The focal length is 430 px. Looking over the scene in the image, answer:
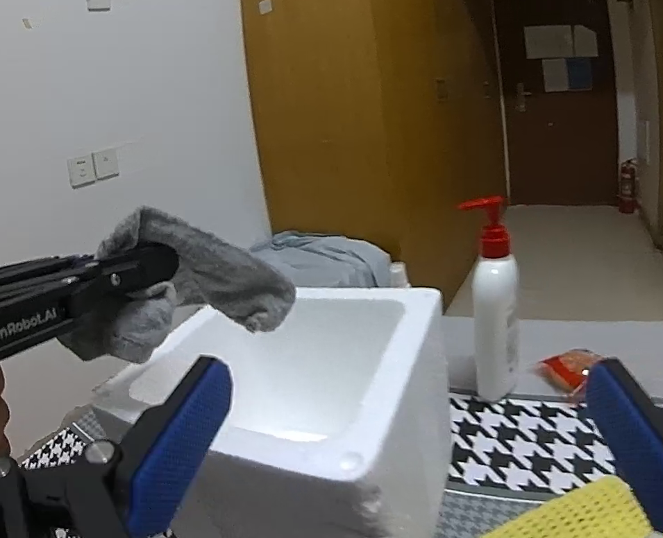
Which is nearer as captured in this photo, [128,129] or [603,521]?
[603,521]

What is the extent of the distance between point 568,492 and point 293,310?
0.263 metres

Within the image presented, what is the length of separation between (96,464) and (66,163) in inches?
48.90

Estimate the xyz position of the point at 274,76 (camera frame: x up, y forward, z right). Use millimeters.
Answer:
(746, 1549, -247)

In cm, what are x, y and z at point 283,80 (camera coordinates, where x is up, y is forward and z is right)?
(72.1, 153.5, -20.7)

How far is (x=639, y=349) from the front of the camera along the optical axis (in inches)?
15.28

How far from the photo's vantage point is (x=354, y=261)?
4.783ft

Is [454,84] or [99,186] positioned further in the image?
[454,84]

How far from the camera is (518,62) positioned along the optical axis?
10.301ft

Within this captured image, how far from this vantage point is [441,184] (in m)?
1.971

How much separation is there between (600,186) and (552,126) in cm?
69.2

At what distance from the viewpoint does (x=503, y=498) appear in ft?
0.919

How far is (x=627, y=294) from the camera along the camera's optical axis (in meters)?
1.830

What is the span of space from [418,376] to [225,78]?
158.3 centimetres

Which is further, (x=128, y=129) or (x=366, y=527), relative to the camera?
(x=128, y=129)

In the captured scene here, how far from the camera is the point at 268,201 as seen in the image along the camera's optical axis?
5.913ft

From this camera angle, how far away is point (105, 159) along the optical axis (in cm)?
113.7

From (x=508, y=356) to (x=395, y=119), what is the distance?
1.269 meters

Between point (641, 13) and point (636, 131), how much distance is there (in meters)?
1.098

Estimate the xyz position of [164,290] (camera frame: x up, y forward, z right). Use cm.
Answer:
(-1.2, 20.7, -8.6)

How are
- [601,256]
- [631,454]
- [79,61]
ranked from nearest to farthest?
[631,454] < [79,61] < [601,256]

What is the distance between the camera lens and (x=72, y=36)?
3.102 feet

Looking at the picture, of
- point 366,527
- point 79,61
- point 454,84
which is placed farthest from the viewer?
point 454,84
